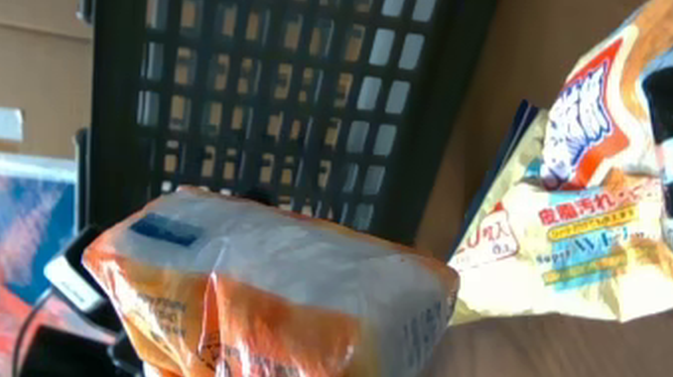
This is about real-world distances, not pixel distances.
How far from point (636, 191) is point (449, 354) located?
0.244m

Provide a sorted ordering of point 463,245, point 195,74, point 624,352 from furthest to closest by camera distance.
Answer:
point 195,74
point 463,245
point 624,352

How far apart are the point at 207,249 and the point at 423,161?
44.1 centimetres

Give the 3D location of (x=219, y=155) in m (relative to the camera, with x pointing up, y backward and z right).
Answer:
(0.024, -0.486, -0.089)

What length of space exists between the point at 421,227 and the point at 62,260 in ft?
0.956

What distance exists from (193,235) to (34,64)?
3.047 ft

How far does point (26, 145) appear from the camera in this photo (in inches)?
38.25

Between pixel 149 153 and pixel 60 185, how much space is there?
621 millimetres

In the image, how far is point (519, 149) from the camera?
33.1 cm

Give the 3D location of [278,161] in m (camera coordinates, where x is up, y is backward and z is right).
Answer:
(0.020, -0.499, -0.045)

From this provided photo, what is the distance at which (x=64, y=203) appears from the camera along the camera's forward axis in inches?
40.46

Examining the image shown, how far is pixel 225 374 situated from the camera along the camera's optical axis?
80 millimetres

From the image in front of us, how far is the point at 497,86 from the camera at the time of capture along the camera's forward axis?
1.465 ft

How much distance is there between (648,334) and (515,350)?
0.108 m

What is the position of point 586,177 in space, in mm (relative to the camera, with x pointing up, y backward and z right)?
(4, -250, 94)

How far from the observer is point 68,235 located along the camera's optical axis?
1.058m

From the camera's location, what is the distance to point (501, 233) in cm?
27.6

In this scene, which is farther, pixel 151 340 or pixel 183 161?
pixel 183 161

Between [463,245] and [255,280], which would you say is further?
[463,245]

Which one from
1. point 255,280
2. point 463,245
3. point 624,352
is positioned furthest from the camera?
point 463,245

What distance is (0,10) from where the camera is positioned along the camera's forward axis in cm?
87.3

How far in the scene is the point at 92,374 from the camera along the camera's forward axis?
17.25 inches

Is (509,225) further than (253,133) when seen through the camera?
No
